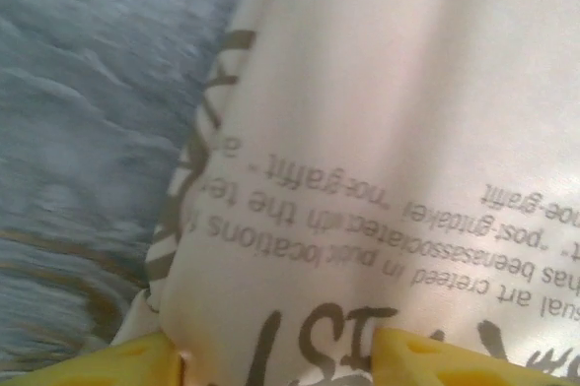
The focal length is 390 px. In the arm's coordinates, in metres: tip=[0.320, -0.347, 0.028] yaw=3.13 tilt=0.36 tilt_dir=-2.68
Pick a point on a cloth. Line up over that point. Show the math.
Cloth: at (381, 176)
Going straight down, the gripper lands at: (274, 351)
Offset right in the image ≈ 0.020 m
Offset up in the image ≈ 0.042 m
Image right, in the arm's axes = (cos(yaw), sin(yaw)) = (cos(3.13), sin(3.13)) = (-1.000, 0.012)
Image up, in the arm's axes = (-sin(yaw), cos(yaw)) = (-0.012, -1.000)
Move = offset right * image right + offset up * image up = 0.020 * (-1.000, 0.012) + 0.042 * (-0.012, -1.000) = (-0.021, -0.042) m
Target = tip + move = (0.320, -0.347) + (-0.021, -0.042) = (0.299, -0.389) m
Distance to move = sqrt((-0.021)^2 + (-0.042)^2) = 0.047 m
Already lined up (within 0.02 m)? 0.047 >= 0.02, so no
